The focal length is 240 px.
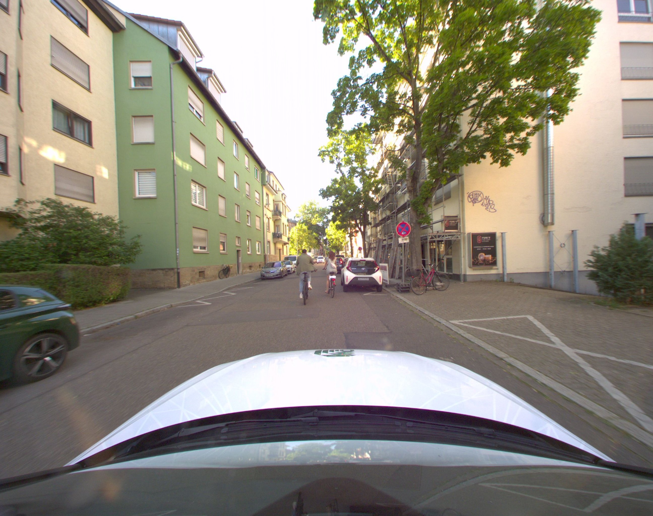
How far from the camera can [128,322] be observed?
7146mm

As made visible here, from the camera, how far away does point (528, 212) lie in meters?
11.6

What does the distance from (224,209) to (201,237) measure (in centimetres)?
459

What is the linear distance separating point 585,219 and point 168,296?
20110mm

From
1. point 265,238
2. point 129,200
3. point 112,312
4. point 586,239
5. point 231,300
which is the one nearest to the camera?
point 112,312

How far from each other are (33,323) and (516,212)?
15.6 m

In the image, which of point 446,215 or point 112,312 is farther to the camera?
point 446,215

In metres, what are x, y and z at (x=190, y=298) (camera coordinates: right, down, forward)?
(-6.36, 1.88, 11.05)

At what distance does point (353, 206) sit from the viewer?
79.2 ft

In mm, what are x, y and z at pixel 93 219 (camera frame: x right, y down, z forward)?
(-9374, -1429, 9652)

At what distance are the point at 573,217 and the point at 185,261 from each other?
2041 centimetres

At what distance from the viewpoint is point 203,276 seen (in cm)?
1654

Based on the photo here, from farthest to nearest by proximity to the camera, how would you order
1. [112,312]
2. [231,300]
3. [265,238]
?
[265,238], [231,300], [112,312]

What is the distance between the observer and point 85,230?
883 cm

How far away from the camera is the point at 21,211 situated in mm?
8408

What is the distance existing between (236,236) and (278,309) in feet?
55.0

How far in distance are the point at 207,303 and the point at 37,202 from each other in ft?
25.8

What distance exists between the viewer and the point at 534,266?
38.1 feet

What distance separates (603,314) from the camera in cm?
531

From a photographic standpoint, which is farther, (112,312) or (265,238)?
(265,238)

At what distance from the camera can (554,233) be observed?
11.6 meters

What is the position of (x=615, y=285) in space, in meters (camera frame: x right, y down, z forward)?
(6.88, 0.70, 5.92)

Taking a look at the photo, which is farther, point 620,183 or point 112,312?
point 620,183
